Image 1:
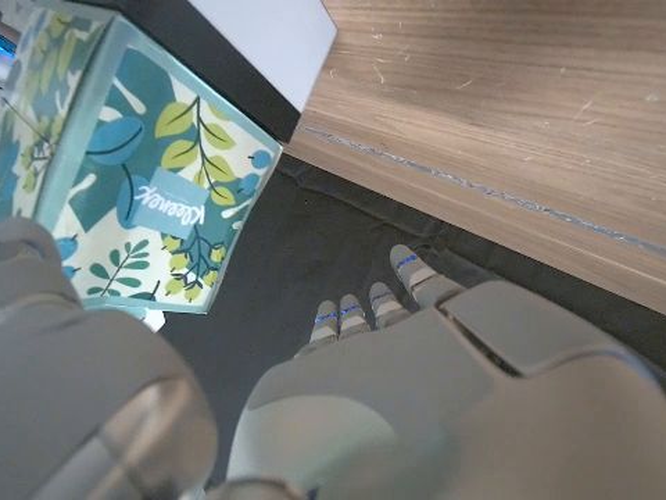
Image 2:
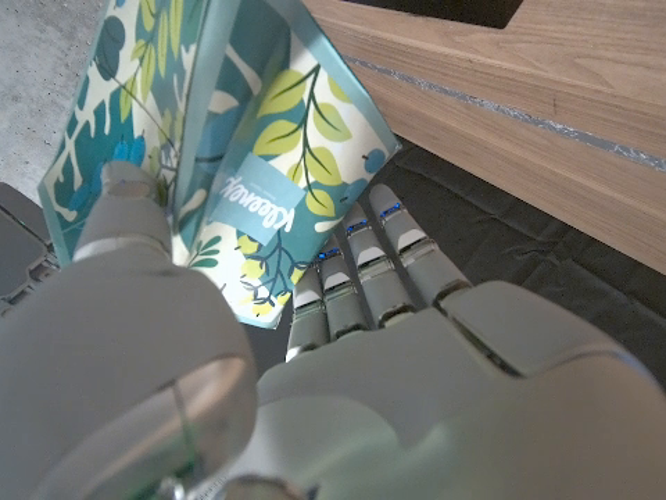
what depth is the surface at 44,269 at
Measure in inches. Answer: 8.9 inches or so.
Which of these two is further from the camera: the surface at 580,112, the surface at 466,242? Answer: That's the surface at 466,242.
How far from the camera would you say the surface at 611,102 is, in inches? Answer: Estimated at 10.3 inches.
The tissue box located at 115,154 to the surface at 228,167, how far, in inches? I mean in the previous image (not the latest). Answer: They're about 2.4 inches apart.
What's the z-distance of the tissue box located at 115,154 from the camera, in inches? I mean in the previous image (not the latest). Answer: 5.8 inches from the camera.
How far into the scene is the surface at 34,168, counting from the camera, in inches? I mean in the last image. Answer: It's about 28.8 inches away.
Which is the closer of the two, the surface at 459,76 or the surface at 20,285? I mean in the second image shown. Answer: Going with the surface at 20,285.
